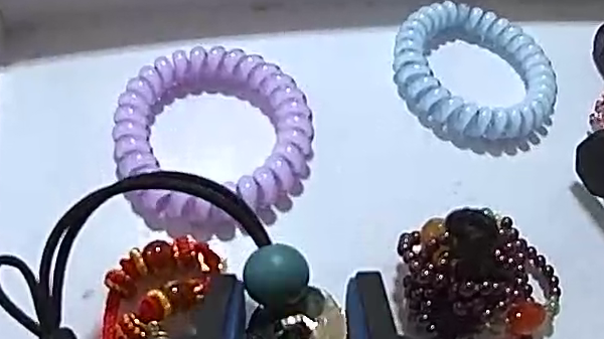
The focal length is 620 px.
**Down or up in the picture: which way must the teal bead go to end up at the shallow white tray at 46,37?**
up

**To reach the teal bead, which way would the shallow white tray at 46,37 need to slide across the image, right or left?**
right

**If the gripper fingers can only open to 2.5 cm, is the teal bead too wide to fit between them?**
no

